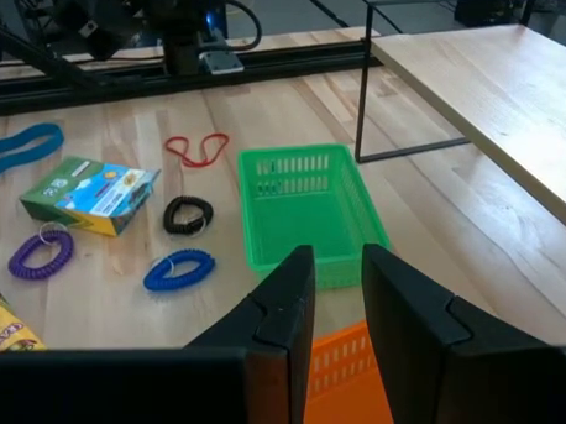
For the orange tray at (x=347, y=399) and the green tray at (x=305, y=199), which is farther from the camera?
the green tray
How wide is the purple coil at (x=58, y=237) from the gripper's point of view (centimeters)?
5.4 centimeters
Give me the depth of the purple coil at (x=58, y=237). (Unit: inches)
14.8 inches
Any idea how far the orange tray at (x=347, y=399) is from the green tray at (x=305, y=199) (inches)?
8.3 inches
